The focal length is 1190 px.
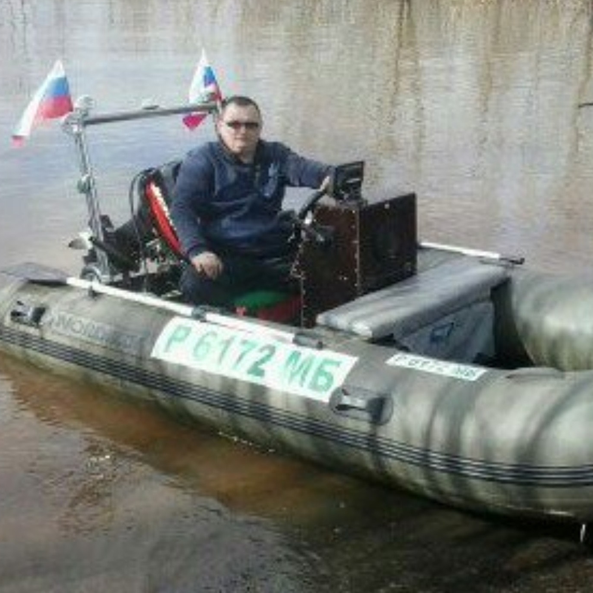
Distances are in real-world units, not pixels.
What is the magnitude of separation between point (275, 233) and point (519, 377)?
5.46ft

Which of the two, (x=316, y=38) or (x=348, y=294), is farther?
(x=316, y=38)

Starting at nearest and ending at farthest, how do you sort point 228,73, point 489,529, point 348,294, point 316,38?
point 489,529
point 348,294
point 228,73
point 316,38

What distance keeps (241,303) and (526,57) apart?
1199 cm

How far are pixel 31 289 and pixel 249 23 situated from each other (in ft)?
47.3

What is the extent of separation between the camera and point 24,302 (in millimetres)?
5878

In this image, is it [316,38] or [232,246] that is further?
[316,38]

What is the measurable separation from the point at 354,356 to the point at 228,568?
0.96 meters

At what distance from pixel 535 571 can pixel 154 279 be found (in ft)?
8.92

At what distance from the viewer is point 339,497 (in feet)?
15.3

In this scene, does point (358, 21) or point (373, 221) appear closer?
point (373, 221)

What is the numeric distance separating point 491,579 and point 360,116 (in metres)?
8.44

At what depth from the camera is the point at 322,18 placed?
68.4ft

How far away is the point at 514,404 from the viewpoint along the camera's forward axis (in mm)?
4206

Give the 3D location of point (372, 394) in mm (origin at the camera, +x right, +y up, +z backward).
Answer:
(283, -363, -4441)

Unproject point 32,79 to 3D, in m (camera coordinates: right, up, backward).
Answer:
(-3.08, 2.53, -13.77)

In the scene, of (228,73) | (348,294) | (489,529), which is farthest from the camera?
(228,73)

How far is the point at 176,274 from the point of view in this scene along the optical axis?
613cm

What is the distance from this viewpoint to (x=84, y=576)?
162 inches

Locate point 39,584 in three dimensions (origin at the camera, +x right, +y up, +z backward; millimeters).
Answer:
(-871, -975, -4049)

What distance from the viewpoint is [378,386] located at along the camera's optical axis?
4.47 m

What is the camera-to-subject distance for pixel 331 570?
414 centimetres

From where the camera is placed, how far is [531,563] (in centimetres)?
416
